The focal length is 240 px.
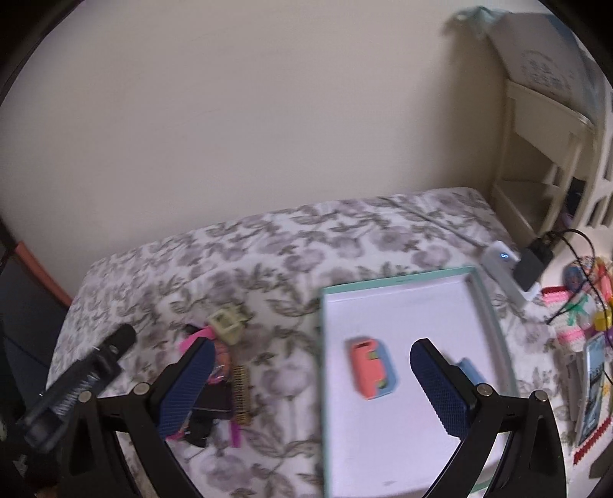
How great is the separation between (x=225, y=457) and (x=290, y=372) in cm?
15.1

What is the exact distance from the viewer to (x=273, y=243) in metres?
0.432

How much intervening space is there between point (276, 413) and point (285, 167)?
1.394 ft

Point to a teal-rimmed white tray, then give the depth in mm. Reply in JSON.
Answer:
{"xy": [492, 318], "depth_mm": 236}

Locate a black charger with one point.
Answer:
[527,264]

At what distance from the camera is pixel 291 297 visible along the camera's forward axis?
350 mm

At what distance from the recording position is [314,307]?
33.1 centimetres

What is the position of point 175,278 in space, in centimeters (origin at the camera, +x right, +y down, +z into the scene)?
(-28.5, 1.8, 43.6)

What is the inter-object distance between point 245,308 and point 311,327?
11.1cm

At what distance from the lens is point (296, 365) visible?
28.3cm

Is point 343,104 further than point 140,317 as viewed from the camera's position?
No

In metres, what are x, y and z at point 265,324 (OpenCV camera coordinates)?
(-0.066, 0.078, 0.330)

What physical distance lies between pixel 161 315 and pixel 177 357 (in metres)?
0.106

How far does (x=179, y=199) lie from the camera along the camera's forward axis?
19.13 inches

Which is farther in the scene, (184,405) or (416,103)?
(416,103)

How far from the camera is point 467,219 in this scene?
374 mm

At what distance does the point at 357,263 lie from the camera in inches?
14.30

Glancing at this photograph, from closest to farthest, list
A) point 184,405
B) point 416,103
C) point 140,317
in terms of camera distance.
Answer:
1. point 184,405
2. point 416,103
3. point 140,317

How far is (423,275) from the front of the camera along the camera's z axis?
294mm
